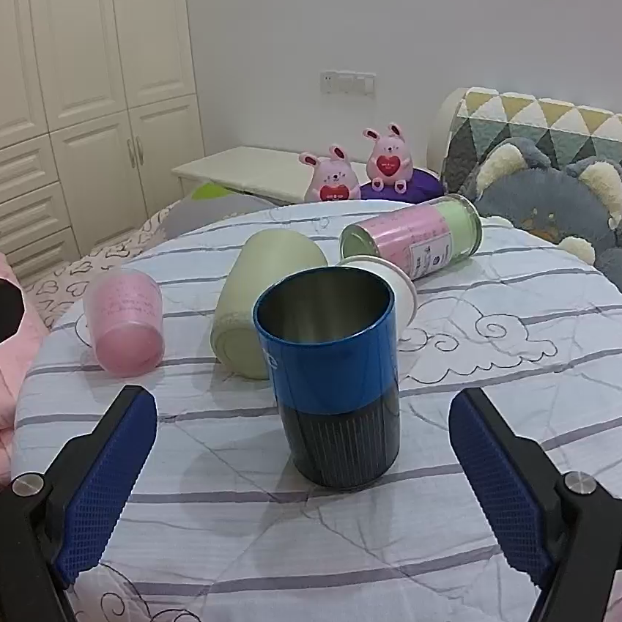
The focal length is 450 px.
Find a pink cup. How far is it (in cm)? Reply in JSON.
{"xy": [126, 320], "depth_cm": 30.7}
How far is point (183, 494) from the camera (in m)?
0.231
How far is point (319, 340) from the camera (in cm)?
23.9
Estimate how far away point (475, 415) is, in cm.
9.7
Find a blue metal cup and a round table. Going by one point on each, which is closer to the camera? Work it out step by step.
Blue metal cup: pixel (327, 375), depth ≈ 18.8 cm
Round table: pixel (565, 434), depth ≈ 23.8 cm
Compare the depths: 18.8 < 23.8
Closer to the camera: blue metal cup
